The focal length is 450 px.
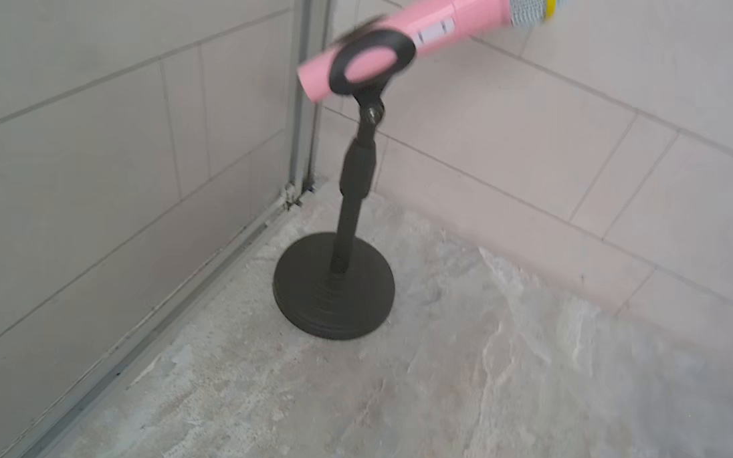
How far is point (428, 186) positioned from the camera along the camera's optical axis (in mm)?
502

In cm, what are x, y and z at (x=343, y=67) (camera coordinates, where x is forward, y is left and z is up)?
(27.6, 1.3, 9.0)

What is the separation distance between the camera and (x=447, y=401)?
1.171ft

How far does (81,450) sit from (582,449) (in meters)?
0.36

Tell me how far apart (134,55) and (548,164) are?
349 mm

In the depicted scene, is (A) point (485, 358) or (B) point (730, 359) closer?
(A) point (485, 358)

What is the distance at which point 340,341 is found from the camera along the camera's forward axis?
37.8 centimetres

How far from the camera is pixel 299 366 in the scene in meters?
0.36

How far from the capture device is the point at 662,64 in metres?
0.34

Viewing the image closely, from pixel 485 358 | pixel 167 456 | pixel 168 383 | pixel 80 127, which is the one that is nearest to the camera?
pixel 80 127

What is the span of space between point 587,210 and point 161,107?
1.249 feet

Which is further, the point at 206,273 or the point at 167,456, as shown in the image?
the point at 206,273

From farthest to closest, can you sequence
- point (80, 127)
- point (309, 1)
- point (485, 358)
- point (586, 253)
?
1. point (586, 253)
2. point (309, 1)
3. point (485, 358)
4. point (80, 127)

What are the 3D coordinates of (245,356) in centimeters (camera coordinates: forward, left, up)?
(35.6, 9.3, -9.4)

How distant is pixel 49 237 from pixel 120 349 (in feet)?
0.38

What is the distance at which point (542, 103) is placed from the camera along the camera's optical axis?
401 millimetres

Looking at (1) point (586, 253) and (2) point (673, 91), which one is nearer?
(2) point (673, 91)

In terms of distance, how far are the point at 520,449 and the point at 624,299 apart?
21.1 cm

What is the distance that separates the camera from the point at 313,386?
0.35 meters

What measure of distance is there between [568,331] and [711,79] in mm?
236

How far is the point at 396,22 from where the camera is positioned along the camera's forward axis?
26.8 centimetres

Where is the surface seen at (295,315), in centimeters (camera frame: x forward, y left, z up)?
(37.8, 5.8, -6.9)

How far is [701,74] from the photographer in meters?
0.34
